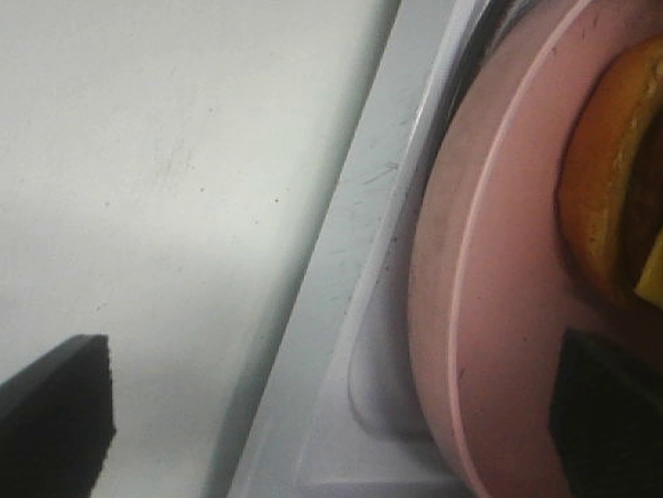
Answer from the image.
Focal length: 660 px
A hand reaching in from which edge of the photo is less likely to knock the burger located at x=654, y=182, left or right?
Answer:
left
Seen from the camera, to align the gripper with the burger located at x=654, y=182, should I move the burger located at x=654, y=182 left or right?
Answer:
left
